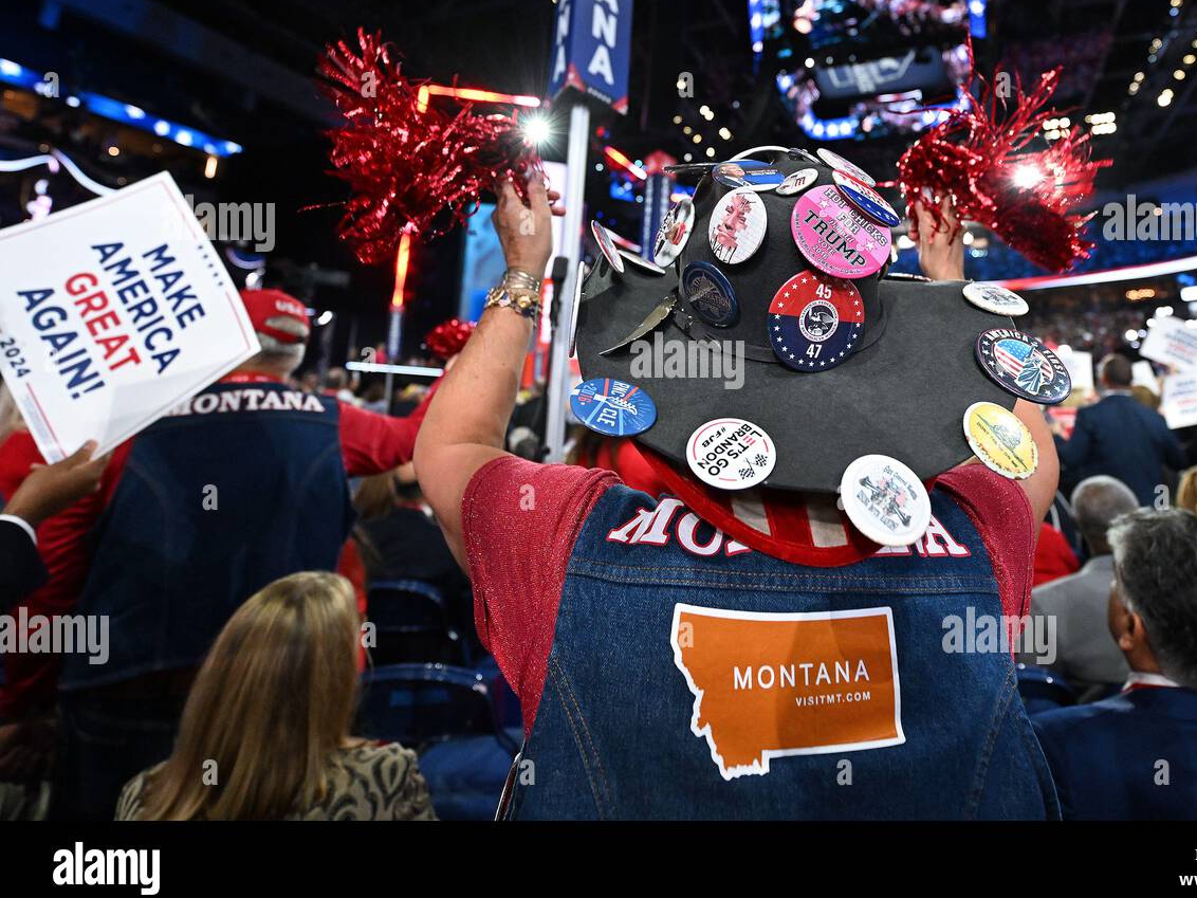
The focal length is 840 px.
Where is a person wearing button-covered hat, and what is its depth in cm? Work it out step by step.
Location: (768, 554)
Endpoints: (509, 186), (949, 813)
Size in pixels = sqrt((949 - 509)^2 + (813 - 186)^2) = 766 px
Physical size: about 70.4 cm
Distance = focal length * physical size / size in pixels = 840 * 70.4 / 766 = 77.2 cm
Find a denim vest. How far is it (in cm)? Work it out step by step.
Location: (742, 696)
Endpoints: (549, 667), (1018, 700)
Size in pixels = sqrt((1018 - 549)^2 + (700 - 667)^2) = 470 px
Physical size: about 42.0 cm
Distance = focal length * physical size / size in pixels = 840 * 42.0 / 470 = 75.1 cm
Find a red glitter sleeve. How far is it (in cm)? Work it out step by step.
Location: (523, 559)
Endpoints: (527, 735), (532, 465)
Size in pixels = sqrt((532 - 527)^2 + (735 - 465)^2) = 270 px
Physical size: about 25.9 cm
Distance = focal length * physical size / size in pixels = 840 * 25.9 / 270 = 80.6 cm
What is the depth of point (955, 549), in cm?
80.5
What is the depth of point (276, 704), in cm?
130.1
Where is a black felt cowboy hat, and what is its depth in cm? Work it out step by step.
Location: (781, 397)
Endpoints: (583, 301), (1012, 405)
Size in pixels = sqrt((1012 - 583)^2 + (405 - 301)^2) = 441 px
Physical size: about 43.6 cm
Distance = focal length * physical size / size in pixels = 840 * 43.6 / 441 = 83.0 cm
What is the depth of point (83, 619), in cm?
167.5
